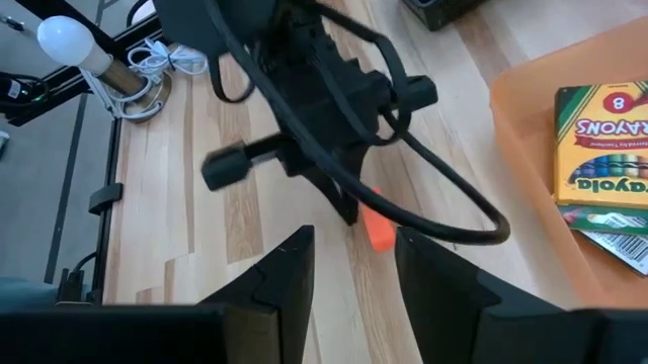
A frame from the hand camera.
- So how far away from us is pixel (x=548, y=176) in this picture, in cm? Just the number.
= 26.5
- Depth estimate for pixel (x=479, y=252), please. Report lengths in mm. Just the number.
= 271
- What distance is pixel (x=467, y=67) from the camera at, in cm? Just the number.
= 33.5
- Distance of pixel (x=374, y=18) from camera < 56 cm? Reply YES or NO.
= YES
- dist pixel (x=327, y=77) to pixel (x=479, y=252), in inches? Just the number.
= 7.5
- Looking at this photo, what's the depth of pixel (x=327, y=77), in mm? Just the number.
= 197
